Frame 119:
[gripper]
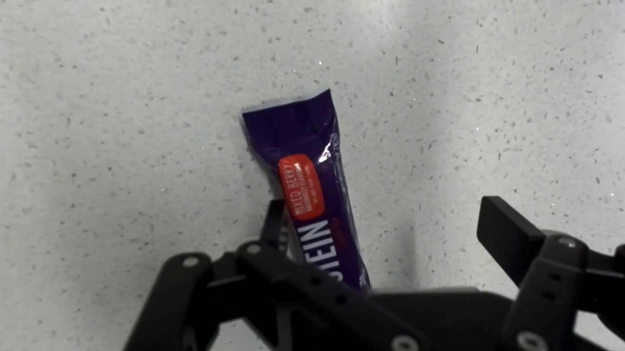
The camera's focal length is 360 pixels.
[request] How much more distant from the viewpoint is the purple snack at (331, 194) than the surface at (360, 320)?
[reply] Looks like 116 millimetres.
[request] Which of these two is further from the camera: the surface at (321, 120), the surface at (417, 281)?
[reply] The surface at (417, 281) sits farther back.
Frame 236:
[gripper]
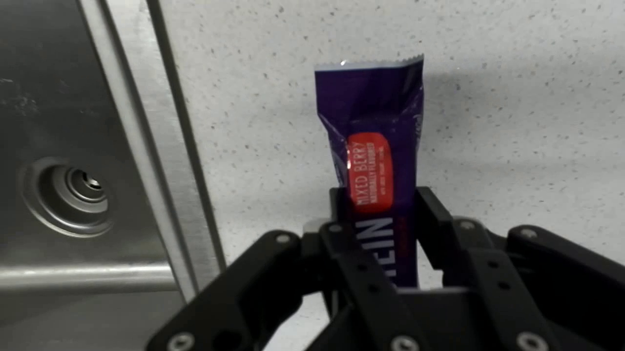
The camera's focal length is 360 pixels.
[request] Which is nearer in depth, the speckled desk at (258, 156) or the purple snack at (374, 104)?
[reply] I'd say the purple snack.
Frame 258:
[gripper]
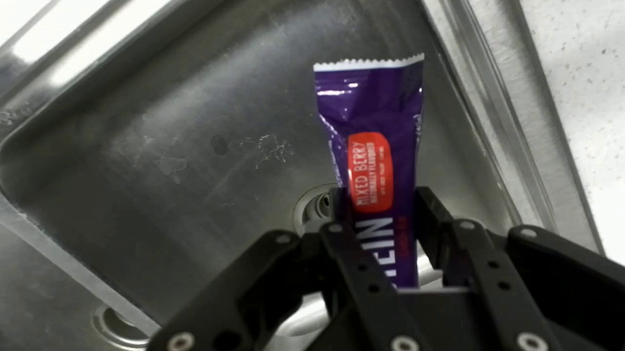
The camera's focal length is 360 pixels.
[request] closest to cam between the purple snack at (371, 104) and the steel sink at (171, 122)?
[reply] That's the purple snack.
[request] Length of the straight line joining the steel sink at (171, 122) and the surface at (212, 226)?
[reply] About 146 millimetres.
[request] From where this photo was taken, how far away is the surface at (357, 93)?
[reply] It's 139 millimetres away.
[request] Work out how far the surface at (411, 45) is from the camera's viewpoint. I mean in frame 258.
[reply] Its depth is about 338 millimetres.
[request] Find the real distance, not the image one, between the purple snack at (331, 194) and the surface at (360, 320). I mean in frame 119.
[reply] It's about 118 millimetres.
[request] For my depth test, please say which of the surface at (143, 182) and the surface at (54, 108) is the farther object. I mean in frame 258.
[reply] The surface at (143, 182) is the farther one.
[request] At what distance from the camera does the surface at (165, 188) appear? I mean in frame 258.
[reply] I'd say 435 millimetres.
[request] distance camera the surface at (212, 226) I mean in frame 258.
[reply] Depth: 463 millimetres.
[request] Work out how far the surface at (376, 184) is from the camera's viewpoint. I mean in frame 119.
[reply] Roughly 211 millimetres.
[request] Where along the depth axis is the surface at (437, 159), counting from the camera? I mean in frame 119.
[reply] Depth: 212 millimetres.
